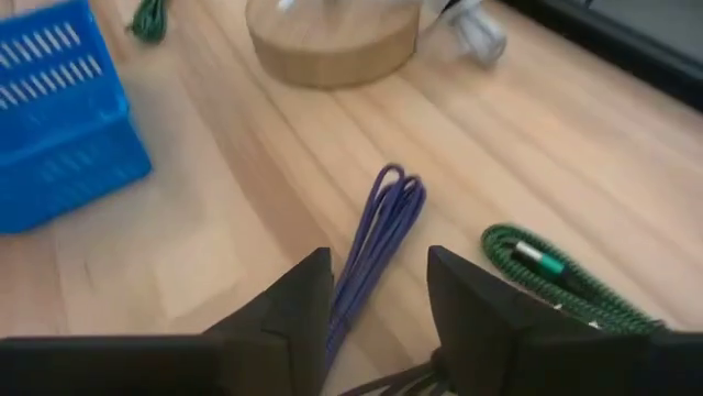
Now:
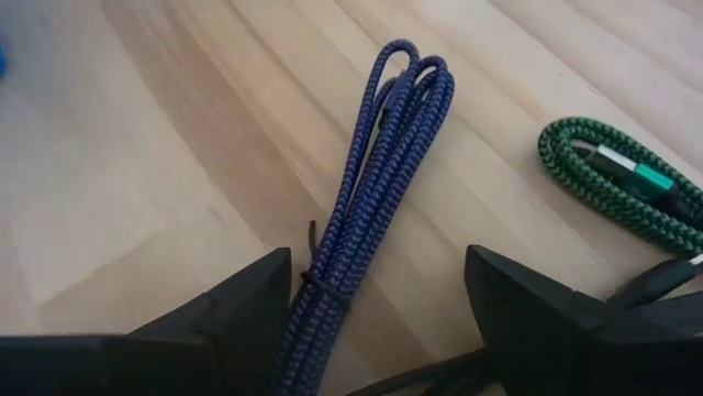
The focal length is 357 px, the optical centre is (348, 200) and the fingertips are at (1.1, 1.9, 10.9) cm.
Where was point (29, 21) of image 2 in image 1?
[165, 137]
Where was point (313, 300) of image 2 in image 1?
[330, 319]
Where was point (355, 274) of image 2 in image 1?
[360, 300]
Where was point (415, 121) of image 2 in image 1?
[402, 212]
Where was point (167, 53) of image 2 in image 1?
[250, 162]
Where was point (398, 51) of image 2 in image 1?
[392, 168]
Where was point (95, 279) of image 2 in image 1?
[204, 305]
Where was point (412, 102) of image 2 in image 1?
[400, 202]
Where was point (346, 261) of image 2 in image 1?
[353, 294]
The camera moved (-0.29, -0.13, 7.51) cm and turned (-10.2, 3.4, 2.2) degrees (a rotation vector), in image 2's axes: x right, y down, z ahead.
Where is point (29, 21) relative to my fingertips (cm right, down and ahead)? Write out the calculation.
Match in image 1: (165, 137)
Lens distortion: small
Corrected for the turn = (165, 137) rotated by (10.2, -3.4, -2.2) degrees = (124, 73)
Shift in x = 124 − 29 = 95 px
Pixels from centre = 124 − 348 = -224 px
Depth = (focal length × move right − pixels from centre × move ahead) / shift = (357 × (-0.29) − (-224) × 7.51) / 95 = (-103.53 − (-1682.24)) / 95 = 1578.71 / 95 = 16.6 cm
Right of the camera ≈ -15.0 cm
Down from the camera ≈ -8.4 cm
Offset = (right, down, depth) − fingertips = (-15.0, -8.4, 16.6) − (1.1, 1.9, 10.9) = (-16.1, -10.3, 5.7) cm
Between the fingers? no
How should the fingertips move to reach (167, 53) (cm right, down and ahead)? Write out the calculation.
Match in image 1: (250, 162)
Lens distortion: small
Corrected for the turn = (250, 162) rotated by (10.2, -3.4, -2.2) degrees = (220, 99)
Shift in x = 220 − 167 = 53 px
Pixels from centre = 220 − 348 = -128 px
Depth = (focal length × move right − pixels from centre × move ahead) / shift = (357 × (-0.29) − (-128) × 7.51) / 53 = (-103.53 − (-961.28)) / 53 = 857.75 / 53 = 16.2 cm
Right of the camera ≈ -8.3 cm
Down from the camera ≈ -6.8 cm
Offset = (right, down, depth) − fingertips = (-8.3, -6.8, 16.2) − (1.1, 1.9, 10.9) = (-9.4, -8.7, 5.3) cm
Between the fingers? no
